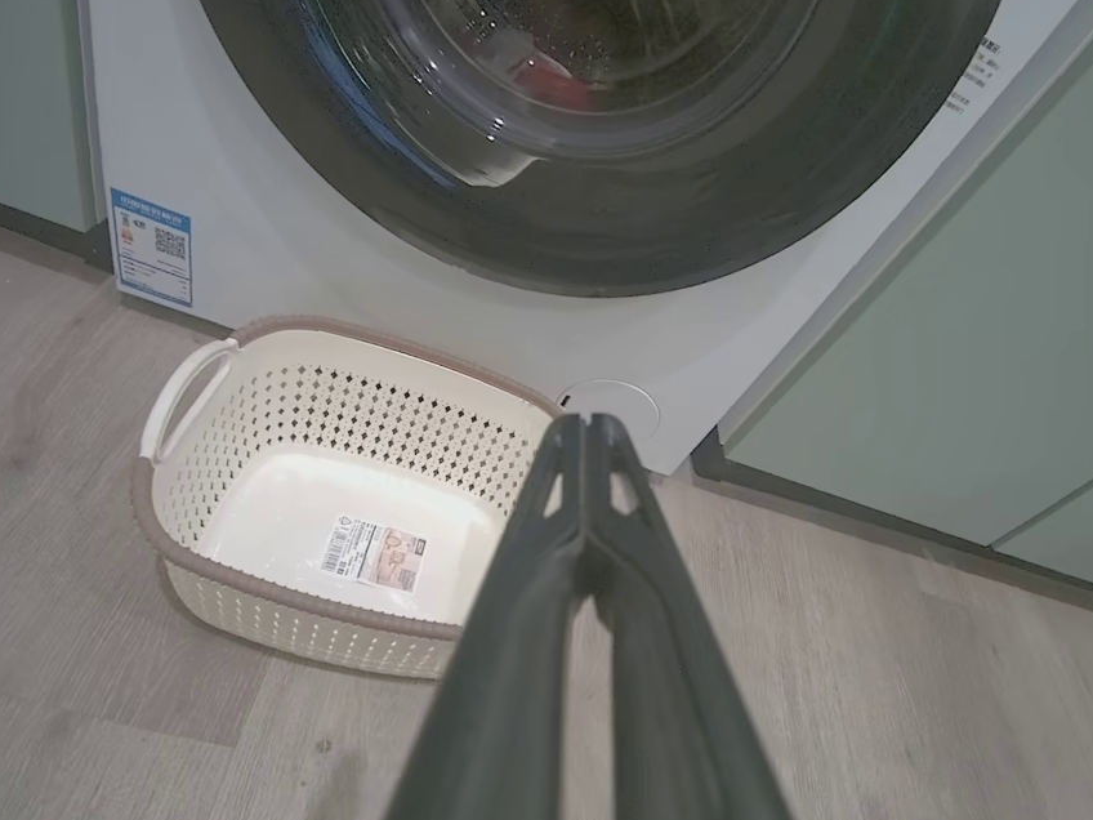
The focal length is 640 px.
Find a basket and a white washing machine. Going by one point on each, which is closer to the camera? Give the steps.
Basket: pixel (329, 480), depth ≈ 57.9 cm
White washing machine: pixel (535, 138), depth ≈ 46.1 cm
Depths: 46.1 < 57.9
Closer to the camera: white washing machine
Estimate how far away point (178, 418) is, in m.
0.428
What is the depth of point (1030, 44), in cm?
39.8
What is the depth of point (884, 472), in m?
0.716
